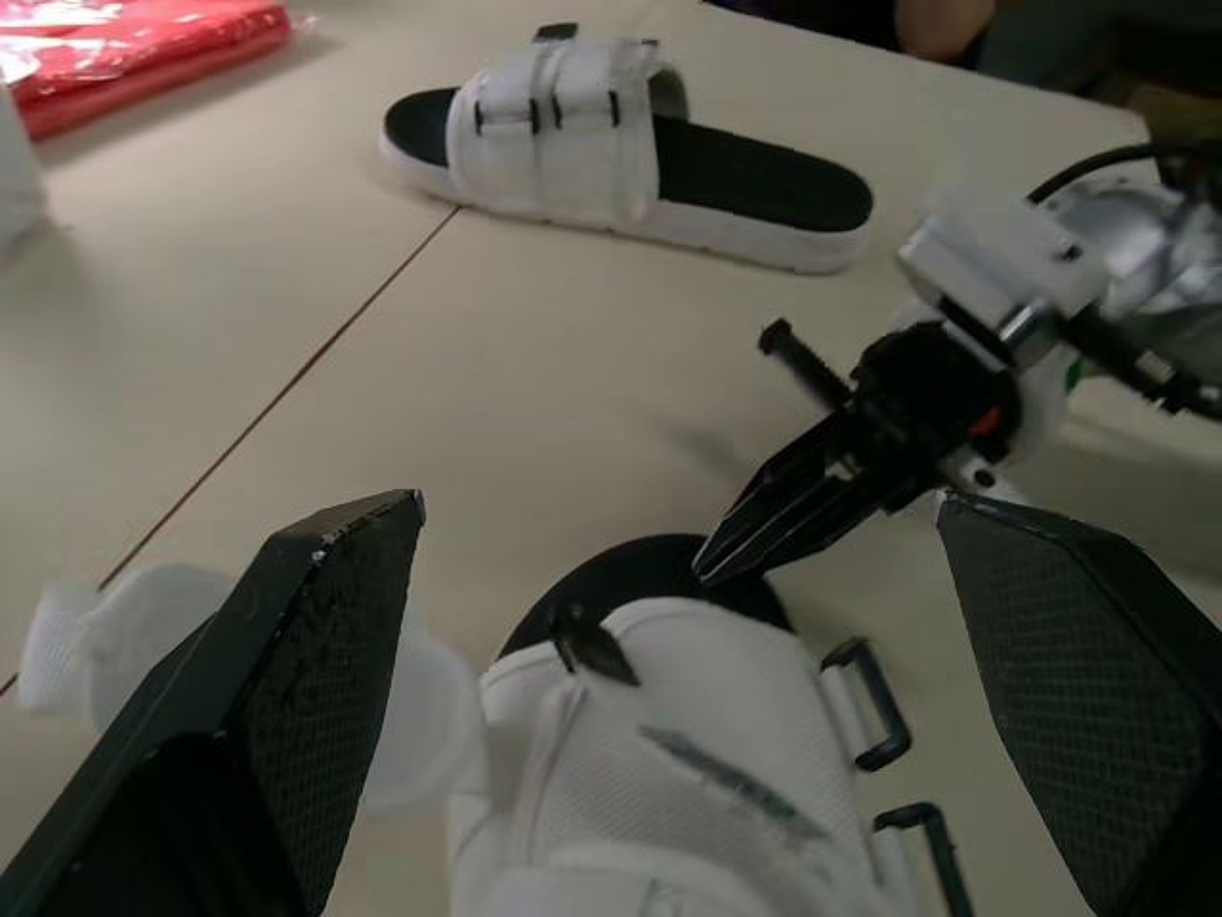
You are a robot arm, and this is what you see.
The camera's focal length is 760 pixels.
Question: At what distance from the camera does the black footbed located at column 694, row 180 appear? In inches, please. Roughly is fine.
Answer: About 14 inches.

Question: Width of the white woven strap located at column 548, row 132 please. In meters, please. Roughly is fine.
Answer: About 0.09 meters.

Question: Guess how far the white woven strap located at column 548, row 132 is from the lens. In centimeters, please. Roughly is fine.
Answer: About 33 centimeters.

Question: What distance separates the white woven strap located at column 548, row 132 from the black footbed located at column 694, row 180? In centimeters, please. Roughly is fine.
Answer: About 7 centimeters.

